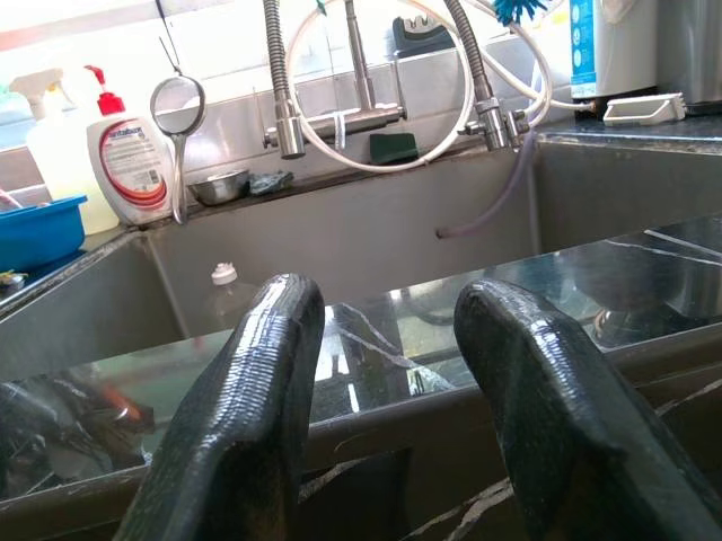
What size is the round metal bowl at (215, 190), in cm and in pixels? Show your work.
Real size ≈ 7.1 cm
Opposite edges: (195, 197), (248, 179)
Size in pixels = √((248 - 195)² + (197 - 179)²) = 56 px
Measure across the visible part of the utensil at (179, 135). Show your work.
Real size ≈ 18.7 cm
Opposite edges: (175, 76), (186, 219)
Size in pixels = √((186 - 175)² + (219 - 76)²) = 143 px
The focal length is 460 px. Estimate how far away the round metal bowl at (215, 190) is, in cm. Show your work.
Distance from the camera = focal length × real size / size in pixels = 460 × 7.1 / 56 = 58.3 cm
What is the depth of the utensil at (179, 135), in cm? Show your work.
Distance from the camera = focal length × real size / size in pixels = 460 × 18.7 / 143 = 60.2 cm
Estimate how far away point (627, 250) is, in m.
0.186
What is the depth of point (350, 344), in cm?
16.3
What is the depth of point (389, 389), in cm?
13.4
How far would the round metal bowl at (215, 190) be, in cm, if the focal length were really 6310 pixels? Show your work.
Distance from the camera = focal length × real size / size in pixels = 6310 × 7.1 / 56 = 800.0 cm
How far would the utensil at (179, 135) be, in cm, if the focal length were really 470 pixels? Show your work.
Distance from the camera = focal length × real size / size in pixels = 470 × 18.7 / 143 = 61.5 cm
